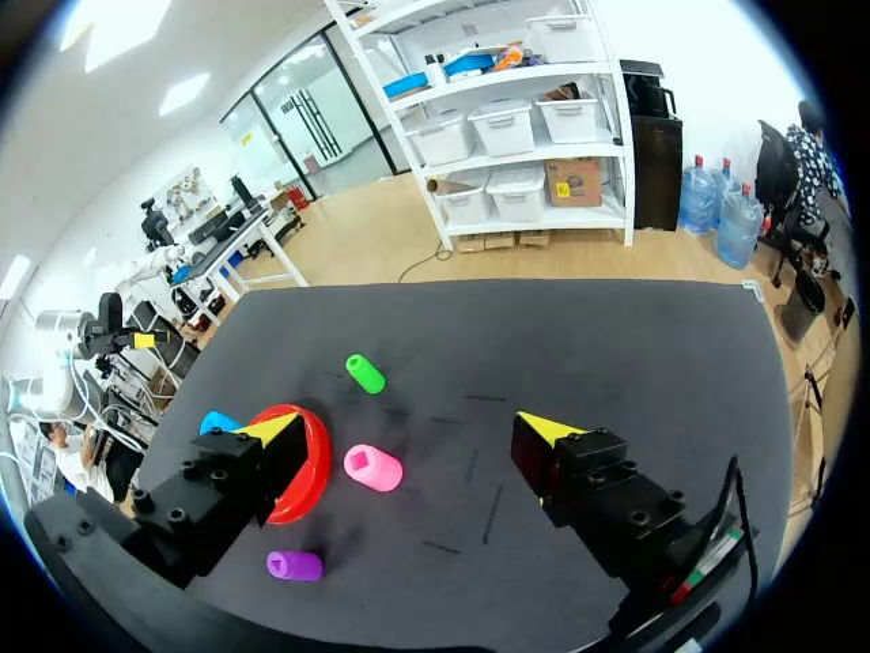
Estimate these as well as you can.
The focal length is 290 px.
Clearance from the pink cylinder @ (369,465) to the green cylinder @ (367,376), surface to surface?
90 mm
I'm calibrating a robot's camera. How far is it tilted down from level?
45°
